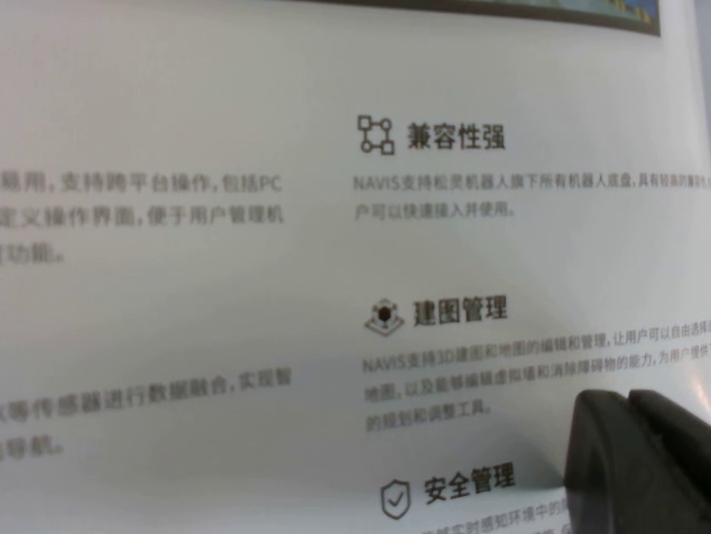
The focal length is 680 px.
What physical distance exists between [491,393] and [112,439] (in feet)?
0.20

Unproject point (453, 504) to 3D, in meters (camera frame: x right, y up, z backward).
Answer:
(0.016, -0.039, -0.111)

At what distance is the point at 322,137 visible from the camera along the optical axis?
0.351 feet

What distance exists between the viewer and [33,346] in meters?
0.09

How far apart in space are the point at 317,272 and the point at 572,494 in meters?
0.06

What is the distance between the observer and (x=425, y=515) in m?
0.11

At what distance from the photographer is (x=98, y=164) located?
0.307ft

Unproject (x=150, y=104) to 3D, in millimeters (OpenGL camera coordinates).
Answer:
(-29, 23, -97)

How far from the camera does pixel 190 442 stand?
0.09 m

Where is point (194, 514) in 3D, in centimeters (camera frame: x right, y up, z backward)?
(-2.2, -3.5, -9.5)

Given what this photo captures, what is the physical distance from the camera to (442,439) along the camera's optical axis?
0.11 m

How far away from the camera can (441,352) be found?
0.11 m

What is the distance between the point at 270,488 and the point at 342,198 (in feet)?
0.15

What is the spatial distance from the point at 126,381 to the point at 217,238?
2.4 centimetres

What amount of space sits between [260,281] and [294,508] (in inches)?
1.33

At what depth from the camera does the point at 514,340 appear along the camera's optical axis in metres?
0.12

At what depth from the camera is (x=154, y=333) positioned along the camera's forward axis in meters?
0.09

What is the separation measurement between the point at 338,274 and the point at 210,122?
3.0cm
